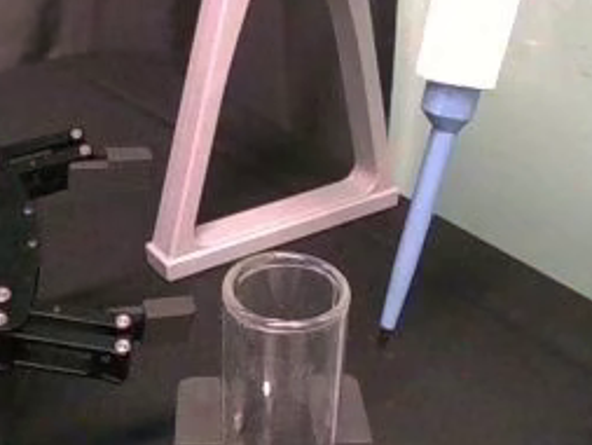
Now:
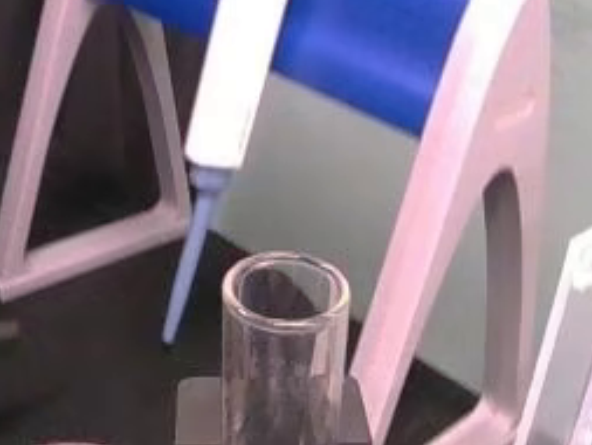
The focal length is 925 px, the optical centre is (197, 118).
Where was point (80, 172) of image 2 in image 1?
[254, 141]
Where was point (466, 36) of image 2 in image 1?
out of view
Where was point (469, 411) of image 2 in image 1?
out of view
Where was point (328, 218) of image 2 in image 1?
[541, 204]
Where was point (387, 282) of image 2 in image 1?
out of view
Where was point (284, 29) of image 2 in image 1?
out of view
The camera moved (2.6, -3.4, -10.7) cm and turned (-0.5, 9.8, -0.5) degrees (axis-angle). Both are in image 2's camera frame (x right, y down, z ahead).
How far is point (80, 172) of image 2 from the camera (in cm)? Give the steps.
Same point in image 1: (254, 141)
Lens distortion: small
With the camera's turn undone = (254, 141) rotated by (0.5, -9.8, 0.5) degrees = (95, 133)
Parallax in y = 133 - 172 = -39 px
Pixels from centre = 133 - 118 = 15 px
Depth = (focal length * move down - pixels from centre * move ahead) / parallax = (925 * (-3.4) - 15 * (-10.7)) / (-39) = (-3145 - (-160.5)) / (-39) = -2984.5 / (-39) = 76.5 cm
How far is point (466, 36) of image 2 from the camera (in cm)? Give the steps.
Same point in image 1: out of view, so can't triangulate
Depth ~ 35.1 cm
